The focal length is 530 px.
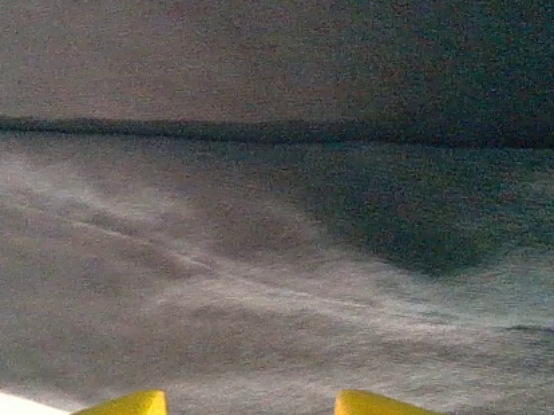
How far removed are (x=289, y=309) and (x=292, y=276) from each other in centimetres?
1.4

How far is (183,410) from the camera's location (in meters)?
0.177

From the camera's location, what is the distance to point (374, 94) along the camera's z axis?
0.105m

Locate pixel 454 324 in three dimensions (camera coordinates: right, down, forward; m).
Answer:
(0.039, 0.026, 0.117)

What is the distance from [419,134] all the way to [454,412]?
69mm

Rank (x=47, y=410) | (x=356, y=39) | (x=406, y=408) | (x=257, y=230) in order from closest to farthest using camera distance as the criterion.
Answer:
(x=406, y=408) < (x=356, y=39) < (x=257, y=230) < (x=47, y=410)

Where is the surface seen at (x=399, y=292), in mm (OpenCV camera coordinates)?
(26, 18, 113)

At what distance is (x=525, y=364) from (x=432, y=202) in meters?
0.042

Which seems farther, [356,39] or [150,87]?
[150,87]

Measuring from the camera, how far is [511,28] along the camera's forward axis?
90mm

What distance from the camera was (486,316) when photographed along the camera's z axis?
0.109m

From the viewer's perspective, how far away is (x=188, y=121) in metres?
0.130

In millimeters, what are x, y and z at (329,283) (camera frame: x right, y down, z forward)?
(12, 17, 122)

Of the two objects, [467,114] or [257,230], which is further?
[257,230]

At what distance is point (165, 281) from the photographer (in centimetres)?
15.7

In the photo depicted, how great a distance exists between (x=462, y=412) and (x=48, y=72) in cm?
14.1

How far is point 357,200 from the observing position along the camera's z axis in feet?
0.365

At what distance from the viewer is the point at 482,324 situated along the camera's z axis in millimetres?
113

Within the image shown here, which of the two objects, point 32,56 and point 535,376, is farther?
point 32,56

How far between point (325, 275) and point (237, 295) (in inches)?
1.32

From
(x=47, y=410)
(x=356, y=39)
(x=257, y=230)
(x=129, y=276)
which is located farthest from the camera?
(x=47, y=410)

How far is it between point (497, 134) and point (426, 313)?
1.62 inches

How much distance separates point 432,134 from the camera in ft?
0.340
